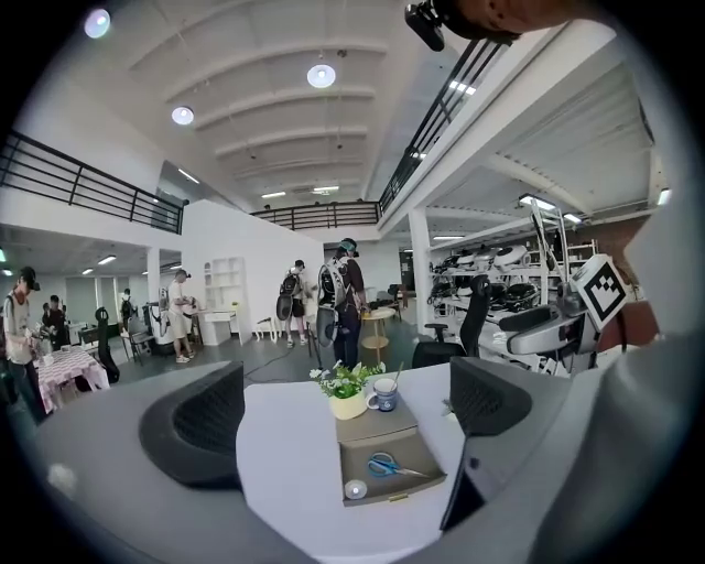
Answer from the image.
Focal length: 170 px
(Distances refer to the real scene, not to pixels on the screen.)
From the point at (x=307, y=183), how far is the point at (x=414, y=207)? 645.9 cm.
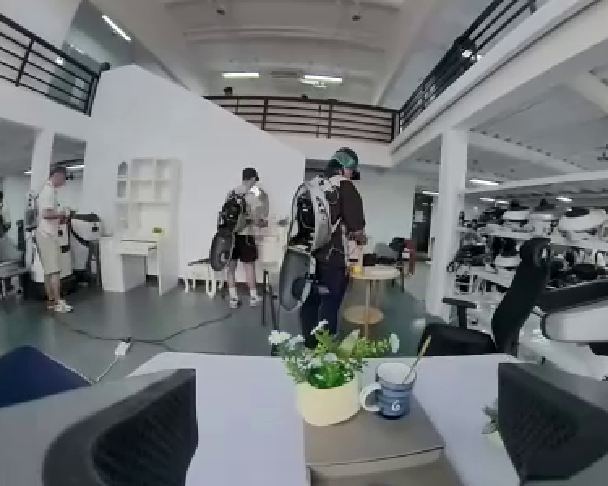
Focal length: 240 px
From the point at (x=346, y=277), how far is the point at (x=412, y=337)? 111.4 cm.
